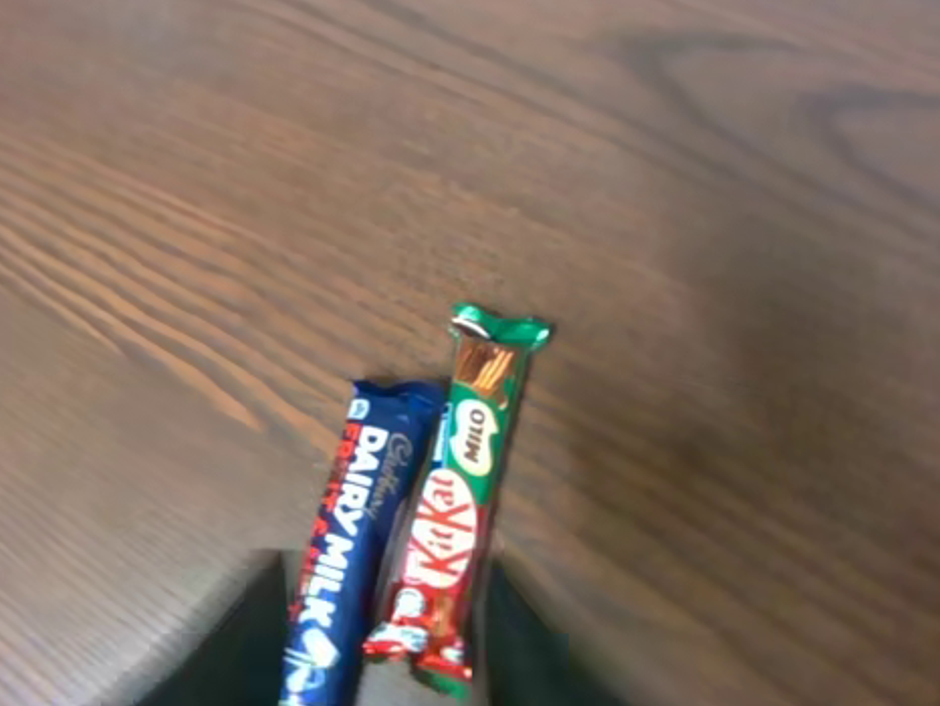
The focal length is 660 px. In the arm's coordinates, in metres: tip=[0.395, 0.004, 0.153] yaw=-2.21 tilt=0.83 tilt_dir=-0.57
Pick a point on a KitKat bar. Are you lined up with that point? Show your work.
KitKat bar: pixel (458, 501)
Going straight down, the gripper lands at: (407, 598)
Error right in the image ≈ 0.019 m
Error up in the image ≈ 0.033 m
Image right, in the arm's axes = (cos(yaw), sin(yaw)) = (cos(-2.21), sin(-2.21)) = (-0.597, -0.803)
Image up, in the arm's axes = (-sin(yaw), cos(yaw)) = (0.803, -0.597)
Move = error right × image right + error up × image up = 0.019 × (-0.597, -0.803) + 0.033 × (0.803, -0.597) = (0.015, -0.035) m
Goal = tip + move = (0.395, 0.004) + (0.015, -0.035) = (0.410, -0.031) m
Distance to move = √(0.015² + (-0.035)²) = 0.038 m
Lined up (within 0.02 m)? 0.038 ≥ 0.02, so no
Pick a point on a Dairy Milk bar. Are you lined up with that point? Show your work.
Dairy Milk bar: pixel (349, 543)
Going straight down, the gripper lands at: (407, 598)
Error right in the image ≈ -0.020 m
Error up in the image ≈ 0.017 m
Image right, in the arm's axes = (cos(yaw), sin(yaw)) = (cos(-2.21), sin(-2.21)) = (-0.597, -0.803)
Image up, in the arm's axes = (-sin(yaw), cos(yaw)) = (0.803, -0.597)
Move = error right × image right + error up × image up = -0.020 × (-0.597, -0.803) + 0.017 × (0.803, -0.597) = (0.026, 0.006) m
Goal = tip + move = (0.395, 0.004) + (0.026, 0.006) = (0.421, 0.010) m
Distance to move = √(0.026² + 0.006²) = 0.027 m
Lined up (within 0.02 m)? 0.027 ≥ 0.02, so no
